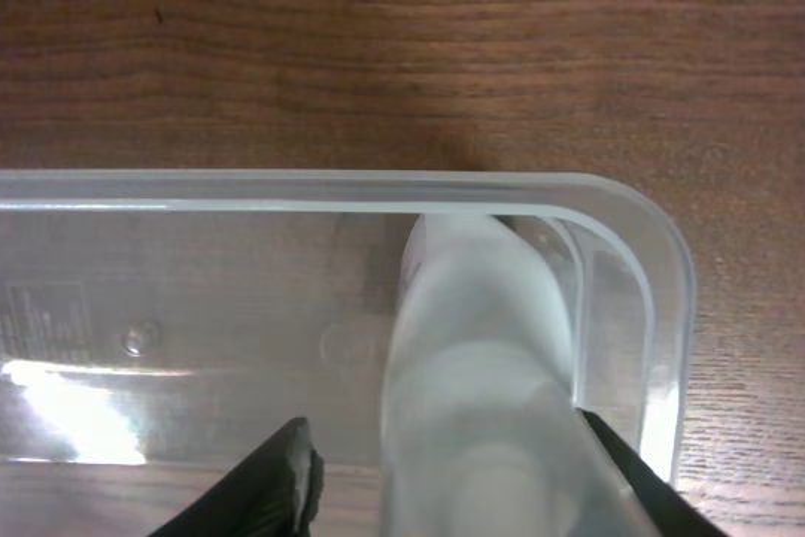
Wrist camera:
Input: Would a move to the left bring the gripper in line with the container @ column 173, row 296?
Output: yep
Input: How far away along the pointing direction is the container @ column 173, row 296 from the gripper fingertips in inches? Reply in plain English.
Output: 3.6 in more.
